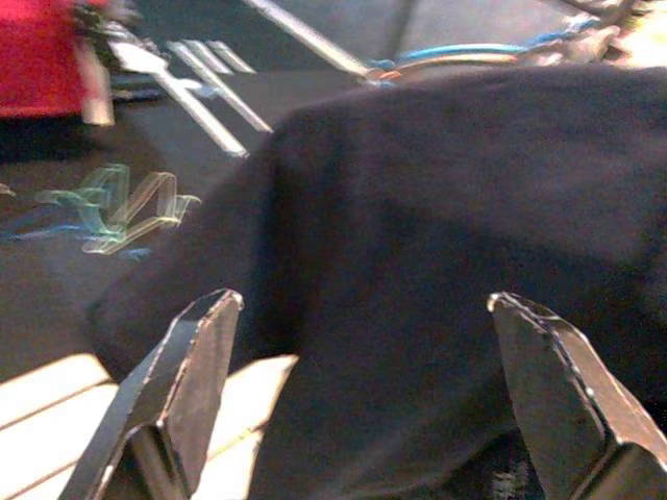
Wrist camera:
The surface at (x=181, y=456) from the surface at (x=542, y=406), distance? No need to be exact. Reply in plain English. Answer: It's about 3 inches.
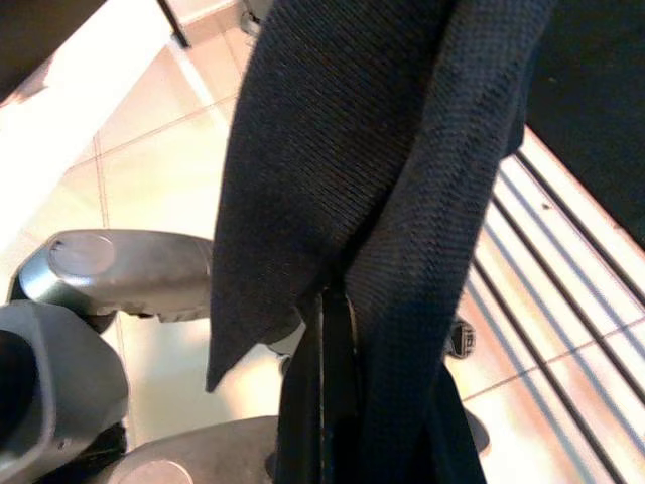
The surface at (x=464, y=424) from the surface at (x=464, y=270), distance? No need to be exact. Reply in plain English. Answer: It's about 1 inch.
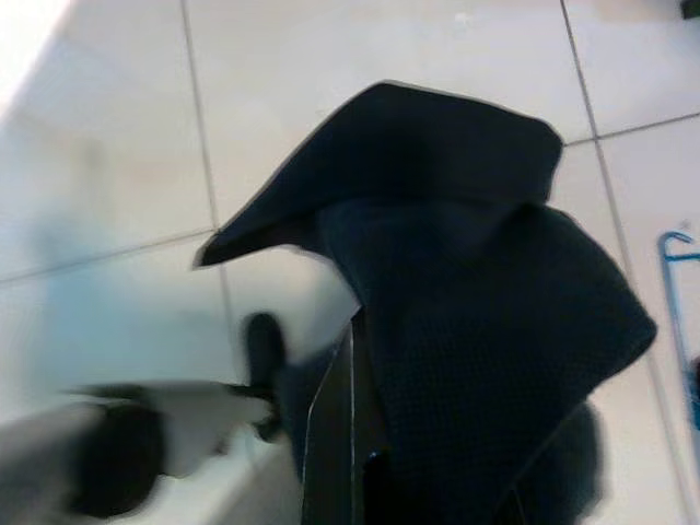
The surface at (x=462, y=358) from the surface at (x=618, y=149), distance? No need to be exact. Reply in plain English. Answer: It's about 24 inches.
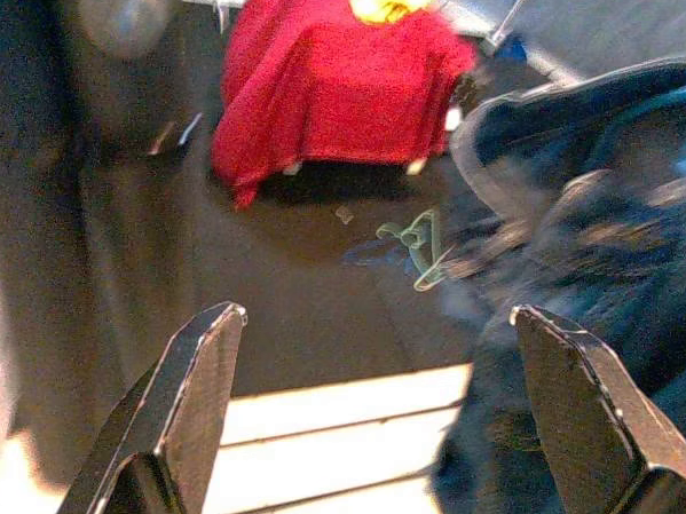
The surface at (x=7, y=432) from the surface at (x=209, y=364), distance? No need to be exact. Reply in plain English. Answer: It's about 38 inches.
